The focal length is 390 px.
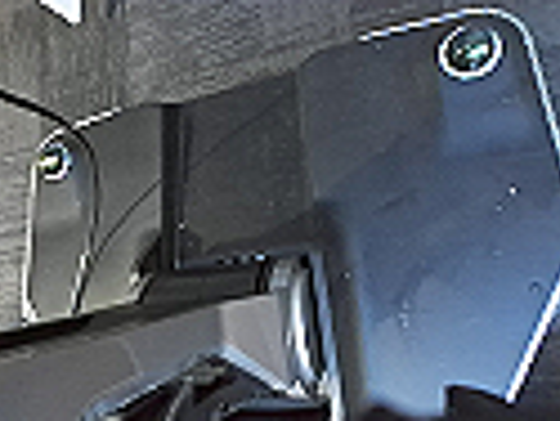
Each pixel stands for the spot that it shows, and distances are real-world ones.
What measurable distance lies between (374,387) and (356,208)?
0.174 meters

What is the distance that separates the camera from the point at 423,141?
408mm

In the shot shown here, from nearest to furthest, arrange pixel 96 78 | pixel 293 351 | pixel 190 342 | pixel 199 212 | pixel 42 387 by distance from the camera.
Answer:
1. pixel 42 387
2. pixel 190 342
3. pixel 293 351
4. pixel 199 212
5. pixel 96 78

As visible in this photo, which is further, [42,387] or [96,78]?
[96,78]

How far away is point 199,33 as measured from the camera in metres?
0.820

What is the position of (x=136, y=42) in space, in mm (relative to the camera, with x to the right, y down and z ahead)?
(-323, -379, 861)

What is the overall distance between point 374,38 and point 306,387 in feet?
1.224

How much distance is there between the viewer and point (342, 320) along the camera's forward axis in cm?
39.1

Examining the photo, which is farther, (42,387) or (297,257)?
(297,257)

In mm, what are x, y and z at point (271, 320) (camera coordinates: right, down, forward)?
(-7, 83, 296)

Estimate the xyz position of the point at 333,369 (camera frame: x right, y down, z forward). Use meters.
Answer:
(0.049, 0.146, 0.360)

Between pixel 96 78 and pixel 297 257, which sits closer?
pixel 297 257

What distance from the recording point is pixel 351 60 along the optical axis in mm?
452

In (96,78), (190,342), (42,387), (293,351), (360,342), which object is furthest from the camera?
(96,78)

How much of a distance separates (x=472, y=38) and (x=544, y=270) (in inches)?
9.05

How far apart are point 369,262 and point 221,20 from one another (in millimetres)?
643

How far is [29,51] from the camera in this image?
95.1cm

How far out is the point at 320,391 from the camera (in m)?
0.363

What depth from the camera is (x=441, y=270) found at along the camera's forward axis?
376mm

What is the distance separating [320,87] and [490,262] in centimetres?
25.5

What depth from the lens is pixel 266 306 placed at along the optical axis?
11.54 inches

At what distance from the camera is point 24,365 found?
120mm

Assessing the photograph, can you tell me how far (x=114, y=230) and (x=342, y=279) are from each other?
301 mm
